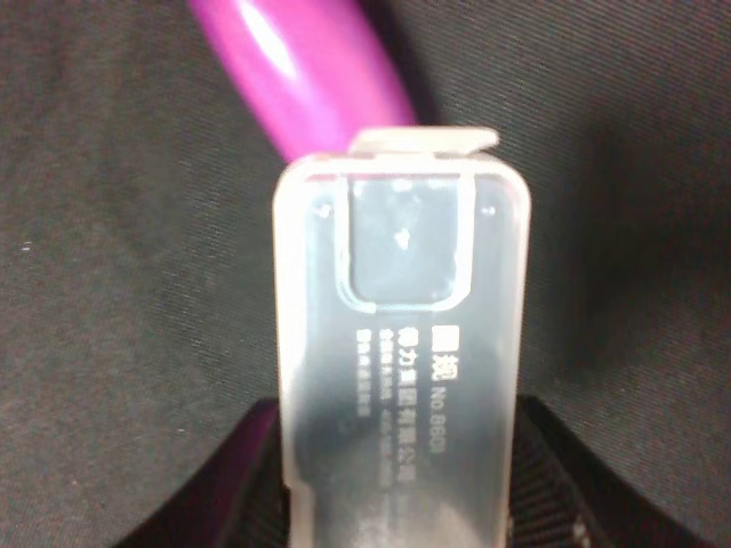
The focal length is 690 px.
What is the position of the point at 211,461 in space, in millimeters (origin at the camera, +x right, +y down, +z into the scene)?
(-23, 26, 98)

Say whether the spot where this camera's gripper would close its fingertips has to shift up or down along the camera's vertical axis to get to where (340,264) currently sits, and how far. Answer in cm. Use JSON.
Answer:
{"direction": "up", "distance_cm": 3.2}

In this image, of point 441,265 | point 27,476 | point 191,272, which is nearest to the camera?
point 441,265

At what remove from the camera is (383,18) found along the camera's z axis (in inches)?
9.65

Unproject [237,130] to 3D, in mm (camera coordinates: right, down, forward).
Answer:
(-51, -55, 259)

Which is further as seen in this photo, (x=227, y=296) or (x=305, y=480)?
(x=227, y=296)

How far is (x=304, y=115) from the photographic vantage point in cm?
22.1

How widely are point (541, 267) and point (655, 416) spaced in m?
0.08

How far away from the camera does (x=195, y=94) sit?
25.5cm

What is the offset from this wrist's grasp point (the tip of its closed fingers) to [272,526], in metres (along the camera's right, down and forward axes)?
(-0.019, 0.009, -0.016)

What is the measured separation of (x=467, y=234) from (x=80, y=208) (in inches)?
8.56

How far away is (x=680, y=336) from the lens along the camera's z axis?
28.5 cm

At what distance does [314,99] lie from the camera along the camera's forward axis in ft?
0.72

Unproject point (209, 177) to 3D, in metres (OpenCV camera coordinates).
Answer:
(-0.062, -0.038, 0.265)

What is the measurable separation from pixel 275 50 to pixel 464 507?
0.16 m

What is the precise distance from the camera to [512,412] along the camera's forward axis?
10.3 cm

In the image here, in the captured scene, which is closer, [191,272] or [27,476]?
[191,272]

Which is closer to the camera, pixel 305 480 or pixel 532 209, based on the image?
pixel 305 480

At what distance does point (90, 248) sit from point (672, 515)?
10.75 inches

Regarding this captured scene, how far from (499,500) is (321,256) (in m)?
0.05

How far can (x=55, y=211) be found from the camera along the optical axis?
0.882ft

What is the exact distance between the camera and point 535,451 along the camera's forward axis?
0.335 feet

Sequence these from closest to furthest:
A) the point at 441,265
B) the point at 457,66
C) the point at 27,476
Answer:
the point at 441,265
the point at 457,66
the point at 27,476

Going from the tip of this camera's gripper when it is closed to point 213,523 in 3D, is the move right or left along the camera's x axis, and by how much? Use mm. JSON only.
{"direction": "left", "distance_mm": 23}

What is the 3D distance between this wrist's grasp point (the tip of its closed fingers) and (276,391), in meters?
0.17

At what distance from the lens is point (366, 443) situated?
98 mm

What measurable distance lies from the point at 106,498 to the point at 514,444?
252mm
